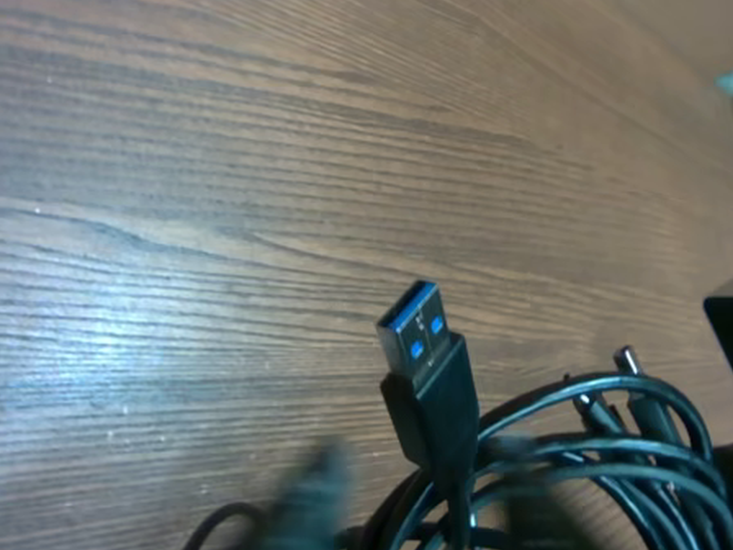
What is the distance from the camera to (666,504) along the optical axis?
12.6 cm

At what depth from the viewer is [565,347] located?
1.354 feet

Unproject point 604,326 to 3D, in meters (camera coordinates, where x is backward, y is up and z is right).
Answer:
(-0.453, -0.046, 0.212)

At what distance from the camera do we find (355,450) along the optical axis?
0.937 ft

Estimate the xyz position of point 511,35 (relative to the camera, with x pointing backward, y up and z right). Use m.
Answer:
(-0.469, 0.217, 0.131)

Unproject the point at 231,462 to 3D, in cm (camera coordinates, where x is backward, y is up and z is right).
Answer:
(-24.8, -8.5, -6.0)

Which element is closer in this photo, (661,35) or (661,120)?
(661,120)

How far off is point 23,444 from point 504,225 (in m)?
0.318

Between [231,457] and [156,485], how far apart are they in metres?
0.032

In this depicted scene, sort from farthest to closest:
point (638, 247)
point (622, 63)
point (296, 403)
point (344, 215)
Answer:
point (622, 63) → point (638, 247) → point (344, 215) → point (296, 403)

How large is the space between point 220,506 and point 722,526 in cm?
19.7

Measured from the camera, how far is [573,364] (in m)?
0.415

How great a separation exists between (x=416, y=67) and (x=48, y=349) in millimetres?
290

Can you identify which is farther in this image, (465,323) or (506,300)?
(506,300)

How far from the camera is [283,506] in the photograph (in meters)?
0.070

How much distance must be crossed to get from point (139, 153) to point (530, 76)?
0.356 metres

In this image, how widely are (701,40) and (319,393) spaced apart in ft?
2.561

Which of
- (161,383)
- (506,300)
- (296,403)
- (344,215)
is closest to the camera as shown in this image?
(161,383)

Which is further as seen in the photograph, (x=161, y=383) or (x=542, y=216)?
(x=542, y=216)

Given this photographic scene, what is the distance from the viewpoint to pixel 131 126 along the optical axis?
0.847 feet

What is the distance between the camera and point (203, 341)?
254mm

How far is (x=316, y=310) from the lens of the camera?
291 mm

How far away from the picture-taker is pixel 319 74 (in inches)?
12.99
